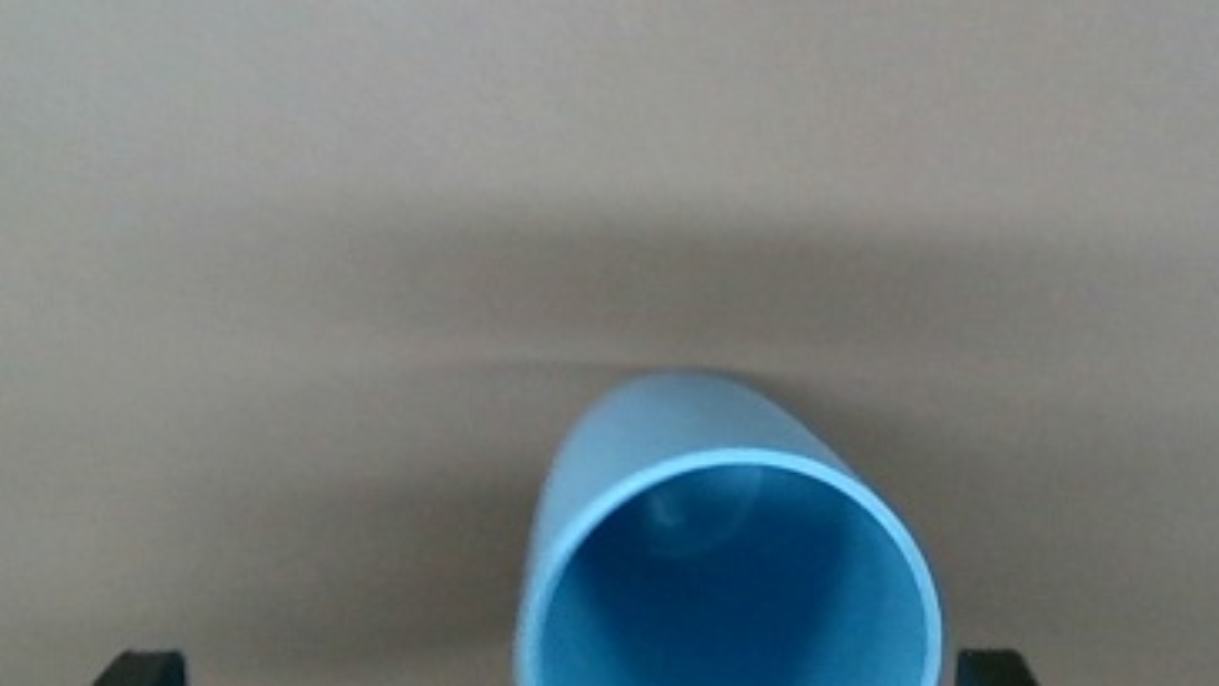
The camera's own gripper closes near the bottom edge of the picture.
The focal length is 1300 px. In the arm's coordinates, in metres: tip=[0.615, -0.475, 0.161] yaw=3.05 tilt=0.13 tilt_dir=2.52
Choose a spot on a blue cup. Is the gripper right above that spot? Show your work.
Blue cup: pixel (731, 650)
Spot straight below the gripper: (542, 330)
Error right in the picture ≈ 0.040 m
Error up in the picture ≈ -0.067 m
Picture right, in the arm's axes = (cos(yaw), sin(yaw)) = (cos(3.05), sin(3.05)) = (-0.996, 0.091)
Picture up, in the arm's axes = (-sin(yaw), cos(yaw)) = (-0.091, -0.996)
Move = error right × picture right + error up × picture up = 0.040 × (-0.996, 0.091) + (-0.067) × (-0.091, -0.996) = (-0.034, 0.070) m
New position = tip + move = (0.615, -0.475) + (-0.034, 0.070) = (0.581, -0.405) m
Length of the move = √((-0.034)² + 0.070²) = 0.078 m
Lined up (within 0.02 m)? 0.078 ≥ 0.02, so no
